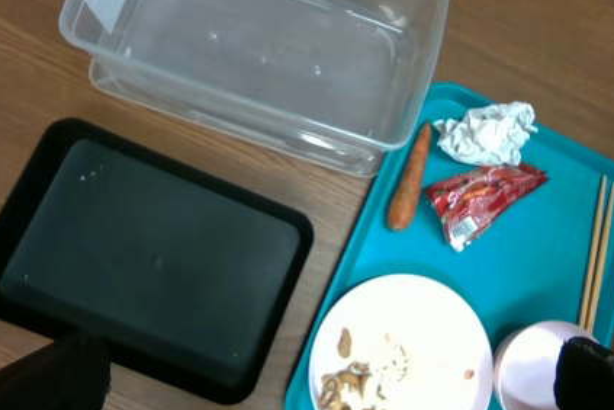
Measure the gap from the fingertips to the white plate at pixel (401, 306).
approx. 403 millimeters

